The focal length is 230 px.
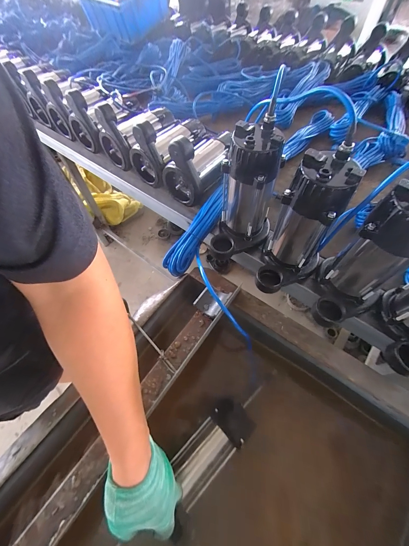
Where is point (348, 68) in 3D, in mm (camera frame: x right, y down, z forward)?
(543, -769, 853)

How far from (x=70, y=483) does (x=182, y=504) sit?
19.9 centimetres

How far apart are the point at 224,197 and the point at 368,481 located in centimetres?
65.2

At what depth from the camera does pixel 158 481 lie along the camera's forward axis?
0.293 m

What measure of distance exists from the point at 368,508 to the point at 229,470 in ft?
0.828

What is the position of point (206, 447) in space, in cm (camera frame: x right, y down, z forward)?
(0.5, 35.0, 45.4)

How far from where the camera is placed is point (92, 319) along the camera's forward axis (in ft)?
0.734

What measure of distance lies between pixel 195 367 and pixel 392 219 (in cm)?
51.4

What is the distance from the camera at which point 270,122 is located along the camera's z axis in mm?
375

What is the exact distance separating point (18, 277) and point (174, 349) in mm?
291

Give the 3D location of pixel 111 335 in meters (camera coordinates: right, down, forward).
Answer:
(-0.098, 0.066, 0.238)

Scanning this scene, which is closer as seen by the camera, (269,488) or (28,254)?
(28,254)

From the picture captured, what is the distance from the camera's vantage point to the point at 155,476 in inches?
11.49

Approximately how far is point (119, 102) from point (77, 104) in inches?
5.59

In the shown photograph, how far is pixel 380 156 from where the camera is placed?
2.147ft

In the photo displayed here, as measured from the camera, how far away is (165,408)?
1.816 feet

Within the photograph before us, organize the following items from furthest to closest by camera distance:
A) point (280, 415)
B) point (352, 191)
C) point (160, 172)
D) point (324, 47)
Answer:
point (324, 47), point (160, 172), point (280, 415), point (352, 191)

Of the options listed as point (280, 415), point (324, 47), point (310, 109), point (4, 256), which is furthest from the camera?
point (324, 47)

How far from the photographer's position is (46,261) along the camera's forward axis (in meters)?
0.190

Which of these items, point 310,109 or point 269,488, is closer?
point 269,488

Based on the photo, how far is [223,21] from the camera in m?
1.071

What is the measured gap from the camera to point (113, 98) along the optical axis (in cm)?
74.0
